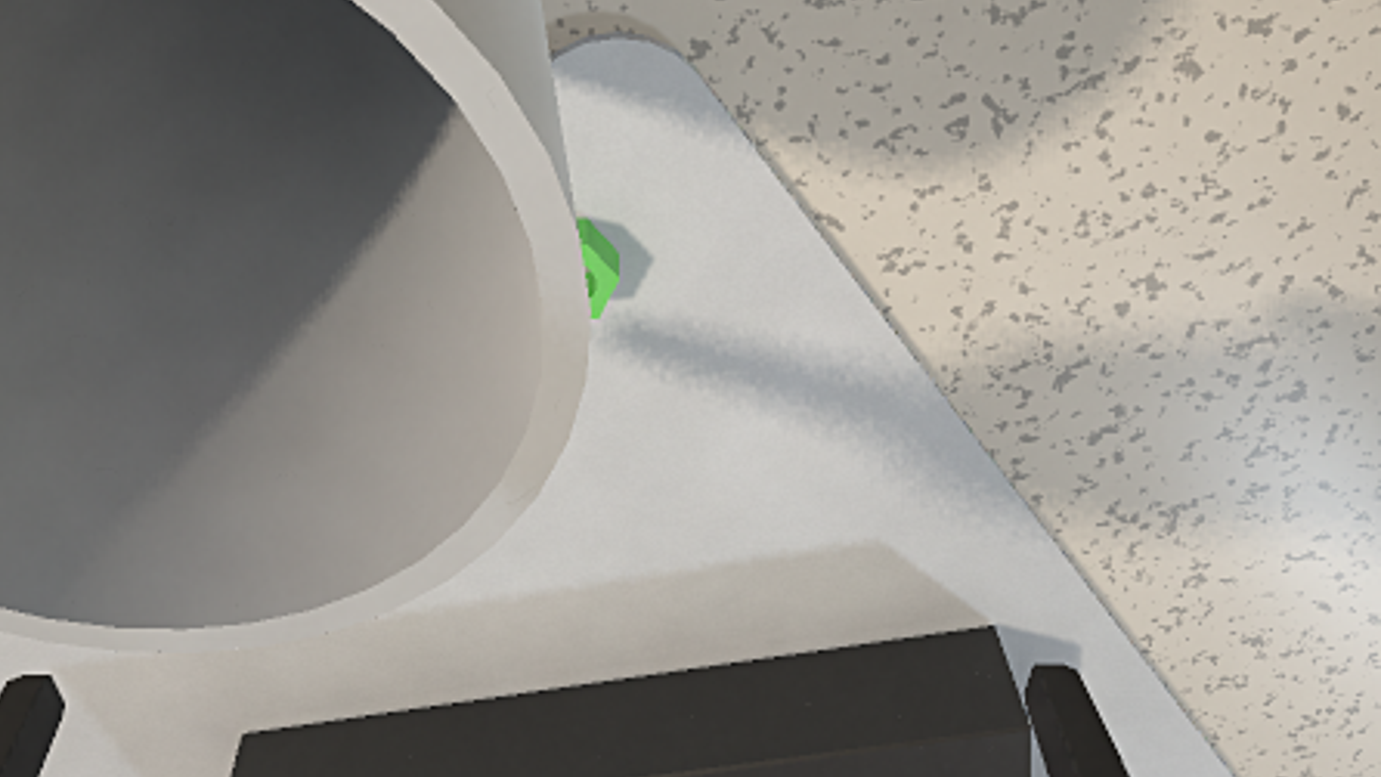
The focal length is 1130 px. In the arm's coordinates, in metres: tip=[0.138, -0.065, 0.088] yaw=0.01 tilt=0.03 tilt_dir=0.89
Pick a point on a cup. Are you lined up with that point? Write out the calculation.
Cup: at (178, 174)
Spot straight below the gripper: (551, 262)
Offset right in the image ~ -0.040 m
Offset up in the image ~ 0.046 m
Image right, in the arm's axes = (cos(yaw), sin(yaw)) = (cos(0.01), sin(0.01)) = (1.000, 0.010)
Image up, in the arm's axes = (-sin(yaw), cos(yaw)) = (-0.010, 1.000)
Move = offset right * image right + offset up * image up = -0.040 * (1.000, 0.010) + 0.046 * (-0.010, 1.000) = (-0.040, 0.046) m
New position = tip + move = (0.138, -0.065) + (-0.040, 0.046) = (0.098, -0.019) m
Length of the move = sqrt((-0.040)**2 + 0.046**2) = 0.061 m
Lined up (within 0.02 m)? 0.061 >= 0.02, so no
